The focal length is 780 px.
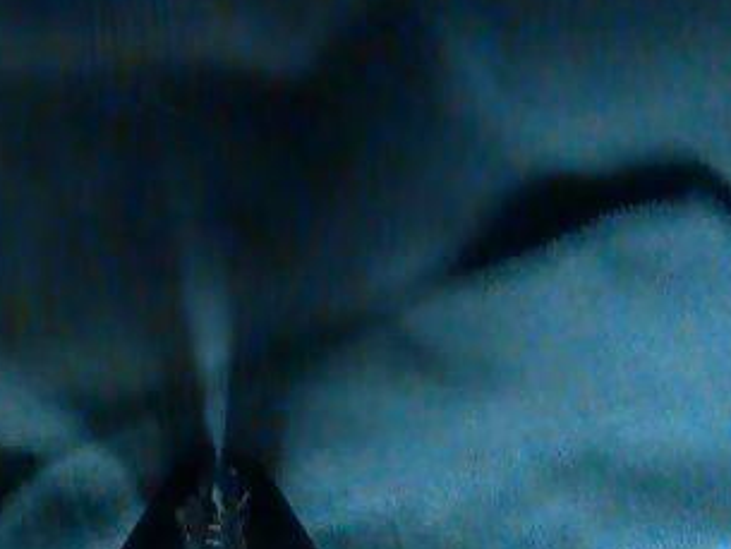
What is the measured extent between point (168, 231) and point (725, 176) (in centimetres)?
6.1

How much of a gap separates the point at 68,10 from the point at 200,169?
20 millimetres

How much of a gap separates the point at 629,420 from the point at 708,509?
0.027 m

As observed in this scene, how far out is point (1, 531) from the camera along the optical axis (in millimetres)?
99

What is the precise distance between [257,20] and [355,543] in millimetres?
76

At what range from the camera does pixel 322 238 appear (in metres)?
0.085

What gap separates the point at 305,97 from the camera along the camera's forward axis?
7.6cm

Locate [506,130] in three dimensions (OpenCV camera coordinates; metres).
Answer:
(0.014, -0.015, 0.083)

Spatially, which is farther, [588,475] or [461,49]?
[588,475]

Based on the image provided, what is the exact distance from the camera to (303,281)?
87mm

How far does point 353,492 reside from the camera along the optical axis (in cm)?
10.8

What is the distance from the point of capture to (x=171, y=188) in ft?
0.253

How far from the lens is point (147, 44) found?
68mm

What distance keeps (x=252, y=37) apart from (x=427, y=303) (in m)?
0.038

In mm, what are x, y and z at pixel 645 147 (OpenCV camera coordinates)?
(29, -14, 88)

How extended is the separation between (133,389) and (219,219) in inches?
0.98

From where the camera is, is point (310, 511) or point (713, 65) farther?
point (310, 511)

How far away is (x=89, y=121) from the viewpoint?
0.071 m

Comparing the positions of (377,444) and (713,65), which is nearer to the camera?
(713,65)

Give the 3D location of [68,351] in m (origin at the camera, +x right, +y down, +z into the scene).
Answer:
(-0.034, 0.009, 0.084)

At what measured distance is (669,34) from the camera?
80 millimetres
